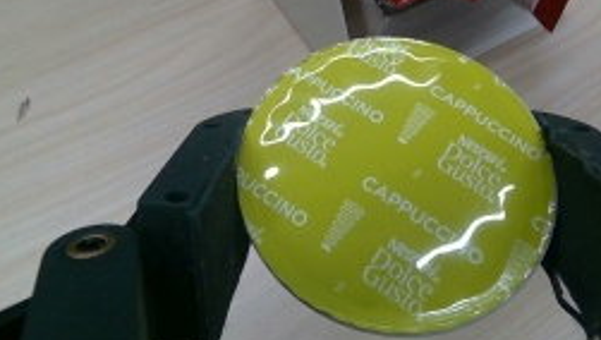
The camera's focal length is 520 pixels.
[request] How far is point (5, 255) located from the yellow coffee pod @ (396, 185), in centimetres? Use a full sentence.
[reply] The 3D distance between point (5, 255) and the yellow coffee pod @ (396, 185) comes to 23.3 centimetres.
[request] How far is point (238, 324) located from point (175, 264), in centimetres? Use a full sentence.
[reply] The 3D distance between point (238, 324) and point (175, 264) comes to 15.7 centimetres.
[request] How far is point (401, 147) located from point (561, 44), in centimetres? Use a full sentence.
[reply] The 3D distance between point (401, 147) and point (561, 44) comes to 23.6 centimetres.
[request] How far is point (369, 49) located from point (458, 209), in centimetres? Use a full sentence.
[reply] The 3D distance between point (369, 49) and point (458, 209) comes to 3.2 centimetres.
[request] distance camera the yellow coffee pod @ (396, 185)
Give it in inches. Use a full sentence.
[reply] The yellow coffee pod @ (396, 185) appears at a camera distance of 3.2 inches.
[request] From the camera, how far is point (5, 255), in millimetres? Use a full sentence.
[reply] In this image, the depth of point (5, 255) is roughly 255 millimetres.
